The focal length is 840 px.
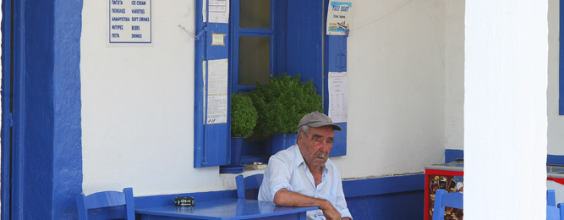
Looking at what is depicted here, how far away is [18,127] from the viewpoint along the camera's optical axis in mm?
5246

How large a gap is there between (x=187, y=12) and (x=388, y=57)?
7.33ft

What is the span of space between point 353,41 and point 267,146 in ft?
3.78

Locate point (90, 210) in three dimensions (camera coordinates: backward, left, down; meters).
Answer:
(-5.28, 1.20, 0.63)

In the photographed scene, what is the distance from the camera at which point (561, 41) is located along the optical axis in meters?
7.03

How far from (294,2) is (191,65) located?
4.54ft

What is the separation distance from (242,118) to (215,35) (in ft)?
2.21

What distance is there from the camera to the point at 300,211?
5426mm

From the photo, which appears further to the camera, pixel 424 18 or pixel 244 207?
pixel 424 18

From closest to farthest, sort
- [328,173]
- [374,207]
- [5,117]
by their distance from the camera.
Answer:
[5,117] < [328,173] < [374,207]

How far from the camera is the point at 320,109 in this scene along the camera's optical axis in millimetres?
6730

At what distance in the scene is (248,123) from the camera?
247 inches

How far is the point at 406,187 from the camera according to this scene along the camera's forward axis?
7621 millimetres

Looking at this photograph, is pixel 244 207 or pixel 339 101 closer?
pixel 244 207

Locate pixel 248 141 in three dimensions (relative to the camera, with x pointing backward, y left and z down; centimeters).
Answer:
(-684, 28, 26)

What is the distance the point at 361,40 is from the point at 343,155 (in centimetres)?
100

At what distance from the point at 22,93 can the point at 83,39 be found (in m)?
0.50

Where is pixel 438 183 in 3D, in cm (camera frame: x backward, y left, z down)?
(-718, -134, 63)

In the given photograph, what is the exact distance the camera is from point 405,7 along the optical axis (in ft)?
24.7

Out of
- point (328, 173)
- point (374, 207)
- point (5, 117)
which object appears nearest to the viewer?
point (5, 117)

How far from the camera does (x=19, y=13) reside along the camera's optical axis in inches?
205

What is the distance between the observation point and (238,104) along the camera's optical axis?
6262mm

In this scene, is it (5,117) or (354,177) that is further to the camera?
(354,177)
